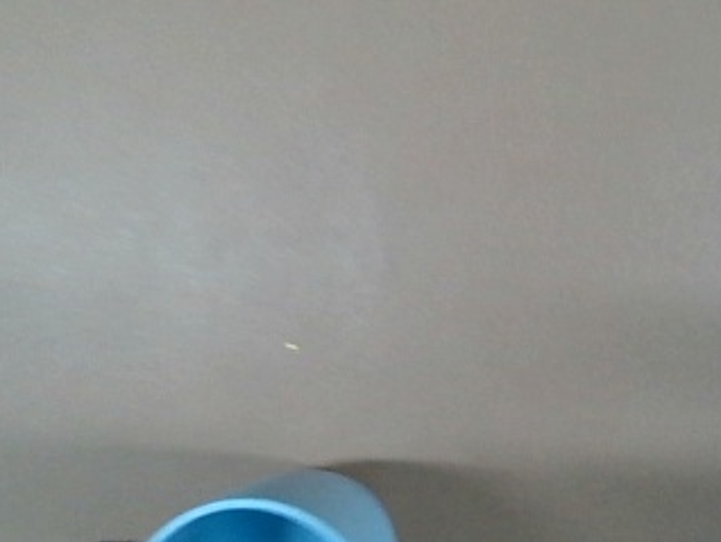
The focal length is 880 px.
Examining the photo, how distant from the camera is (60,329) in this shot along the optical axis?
36.3cm

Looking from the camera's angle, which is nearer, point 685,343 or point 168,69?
point 685,343

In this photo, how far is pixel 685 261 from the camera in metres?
0.33

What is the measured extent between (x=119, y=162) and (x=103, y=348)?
0.08 meters

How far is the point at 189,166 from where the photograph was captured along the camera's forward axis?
35.7 centimetres

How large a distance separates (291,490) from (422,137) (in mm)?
145

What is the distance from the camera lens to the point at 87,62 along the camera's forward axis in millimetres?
364

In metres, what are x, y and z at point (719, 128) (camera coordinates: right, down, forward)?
(0.137, -0.054, 0.329)

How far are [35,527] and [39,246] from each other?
0.12 meters

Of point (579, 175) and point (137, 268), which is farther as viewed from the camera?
point (137, 268)

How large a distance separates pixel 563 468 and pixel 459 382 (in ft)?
0.17

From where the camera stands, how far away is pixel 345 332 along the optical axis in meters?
0.35

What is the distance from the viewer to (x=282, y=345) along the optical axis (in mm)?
350

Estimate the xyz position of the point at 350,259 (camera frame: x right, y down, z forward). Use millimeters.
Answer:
(-4, -4, 347)

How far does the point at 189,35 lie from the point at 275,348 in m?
0.13

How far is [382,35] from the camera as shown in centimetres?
34.8

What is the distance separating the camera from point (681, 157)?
0.33 metres

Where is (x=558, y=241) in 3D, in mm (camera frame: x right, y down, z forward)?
(77, -11, 336)

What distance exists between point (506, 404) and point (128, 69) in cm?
20.3

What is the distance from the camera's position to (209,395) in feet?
1.16

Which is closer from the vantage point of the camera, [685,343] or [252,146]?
[685,343]
